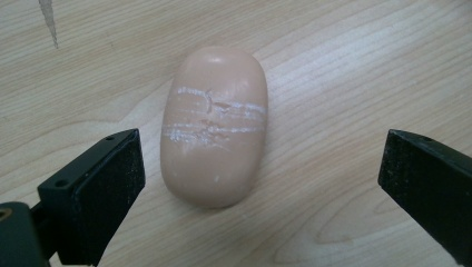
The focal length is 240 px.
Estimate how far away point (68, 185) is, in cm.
5.8
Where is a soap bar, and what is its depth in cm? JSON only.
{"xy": [215, 126], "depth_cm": 12.6}
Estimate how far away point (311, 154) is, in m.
0.149
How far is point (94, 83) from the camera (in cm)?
16.0
